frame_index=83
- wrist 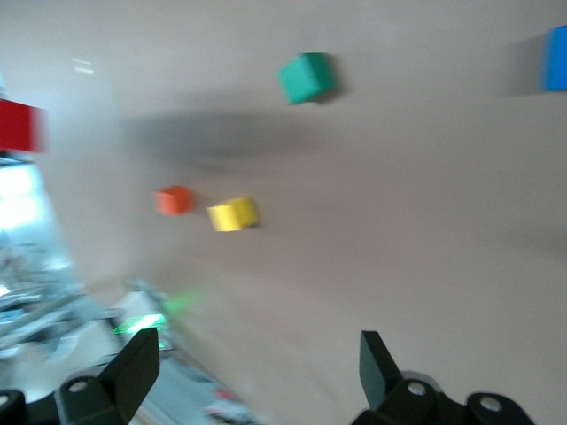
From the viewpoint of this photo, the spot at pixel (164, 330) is 115.6 cm away.
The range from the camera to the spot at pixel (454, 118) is 39.3 cm.
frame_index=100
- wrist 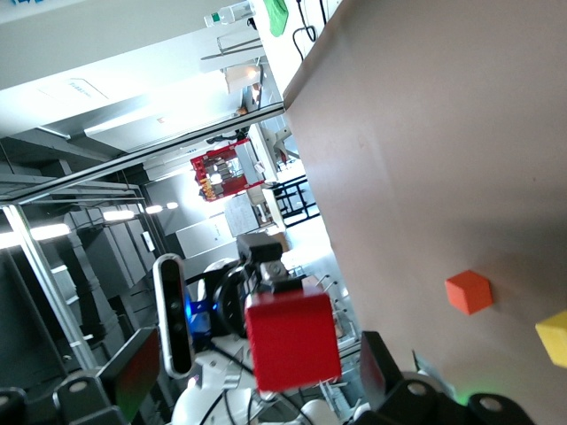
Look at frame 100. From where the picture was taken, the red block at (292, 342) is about 22.6 cm away.
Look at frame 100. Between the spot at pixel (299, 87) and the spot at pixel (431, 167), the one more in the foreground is the spot at pixel (431, 167).
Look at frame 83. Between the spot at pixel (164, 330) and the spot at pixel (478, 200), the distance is 106.9 cm.
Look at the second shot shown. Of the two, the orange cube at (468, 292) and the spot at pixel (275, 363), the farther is the orange cube at (468, 292).
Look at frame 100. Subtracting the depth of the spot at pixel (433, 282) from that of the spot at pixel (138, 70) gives 205.3 cm.
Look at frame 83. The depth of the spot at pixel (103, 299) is 148.8 cm.
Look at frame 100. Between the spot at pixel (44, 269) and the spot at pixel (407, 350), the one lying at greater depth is the spot at pixel (44, 269).
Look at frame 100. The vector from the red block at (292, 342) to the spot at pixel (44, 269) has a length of 153.3 cm.
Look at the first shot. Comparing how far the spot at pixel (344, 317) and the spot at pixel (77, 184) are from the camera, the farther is the spot at pixel (77, 184).
